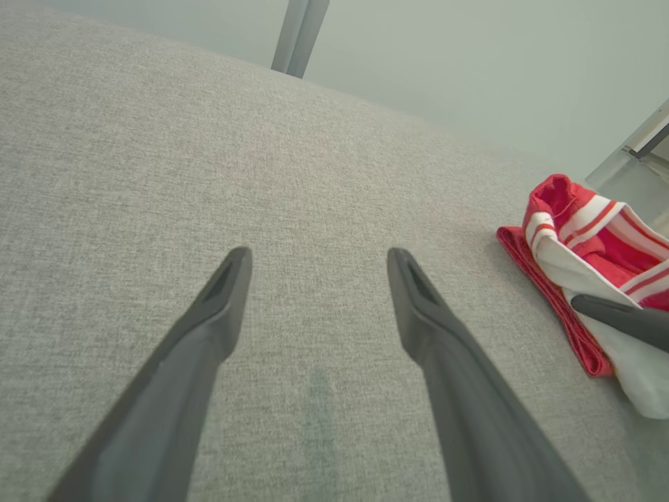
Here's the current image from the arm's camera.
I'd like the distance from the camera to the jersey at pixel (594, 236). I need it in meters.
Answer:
0.246 m
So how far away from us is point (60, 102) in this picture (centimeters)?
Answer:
17.0 cm
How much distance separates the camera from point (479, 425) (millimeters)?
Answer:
64 mm
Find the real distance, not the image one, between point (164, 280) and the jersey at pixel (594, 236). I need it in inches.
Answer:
10.8 in
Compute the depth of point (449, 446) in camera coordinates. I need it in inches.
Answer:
2.8 in
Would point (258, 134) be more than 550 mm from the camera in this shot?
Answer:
nope
